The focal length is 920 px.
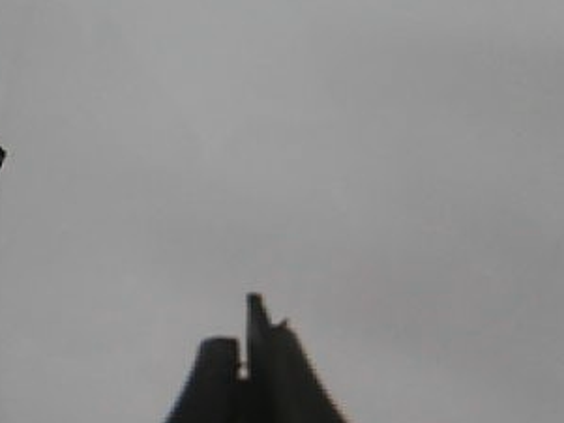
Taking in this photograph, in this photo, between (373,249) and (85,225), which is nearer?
(373,249)

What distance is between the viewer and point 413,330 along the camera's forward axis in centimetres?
34.4

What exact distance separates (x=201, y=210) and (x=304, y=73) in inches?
2.79

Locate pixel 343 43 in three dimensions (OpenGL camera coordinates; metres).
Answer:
(0.022, 0.061, -0.332)

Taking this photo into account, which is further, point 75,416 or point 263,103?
point 75,416

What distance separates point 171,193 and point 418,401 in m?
0.124

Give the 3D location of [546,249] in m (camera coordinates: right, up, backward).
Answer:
(0.089, -0.013, -0.319)

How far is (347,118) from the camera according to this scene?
336 millimetres

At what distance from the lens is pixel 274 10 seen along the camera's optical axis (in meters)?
0.340

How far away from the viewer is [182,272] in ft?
1.235

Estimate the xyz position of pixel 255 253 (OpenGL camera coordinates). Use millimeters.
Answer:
(-10, -16, -362)

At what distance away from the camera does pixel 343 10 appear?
32.9 centimetres

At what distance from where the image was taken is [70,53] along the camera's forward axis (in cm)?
37.8

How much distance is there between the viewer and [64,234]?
395 millimetres

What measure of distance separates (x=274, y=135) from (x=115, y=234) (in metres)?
0.086

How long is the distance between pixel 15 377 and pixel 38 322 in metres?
0.030

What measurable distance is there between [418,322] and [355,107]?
8.2 cm

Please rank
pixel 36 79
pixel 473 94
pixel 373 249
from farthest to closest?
pixel 36 79, pixel 373 249, pixel 473 94

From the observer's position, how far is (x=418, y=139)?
0.328 meters

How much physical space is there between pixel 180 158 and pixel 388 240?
3.52 inches

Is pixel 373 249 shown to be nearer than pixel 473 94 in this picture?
No

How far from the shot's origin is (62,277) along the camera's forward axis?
399mm

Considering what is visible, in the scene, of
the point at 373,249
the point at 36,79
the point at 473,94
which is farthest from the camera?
the point at 36,79
